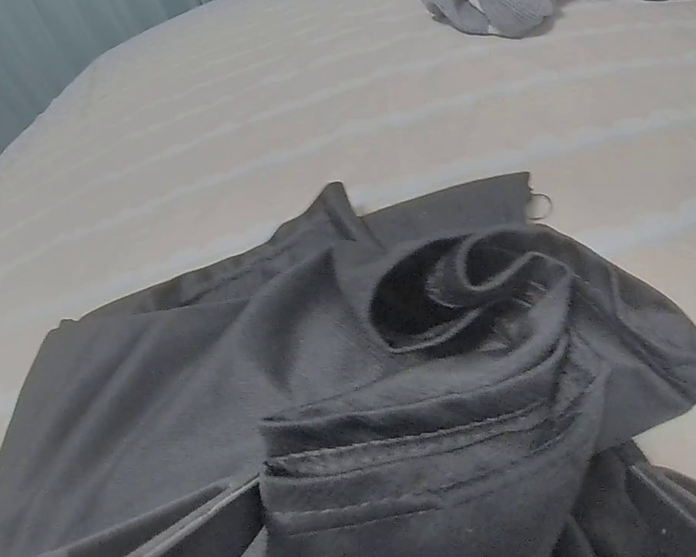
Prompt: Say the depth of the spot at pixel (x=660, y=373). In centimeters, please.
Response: Roughly 9.5 cm

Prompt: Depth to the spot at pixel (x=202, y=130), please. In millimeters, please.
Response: Roughly 358 mm

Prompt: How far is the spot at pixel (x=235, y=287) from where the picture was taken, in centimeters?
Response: Roughly 19.4 cm

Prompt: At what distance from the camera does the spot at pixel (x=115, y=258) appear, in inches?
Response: Roughly 10.8 in

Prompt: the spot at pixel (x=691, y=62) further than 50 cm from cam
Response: No

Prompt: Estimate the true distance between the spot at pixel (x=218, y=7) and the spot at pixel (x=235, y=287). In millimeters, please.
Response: Roughly 1068 mm

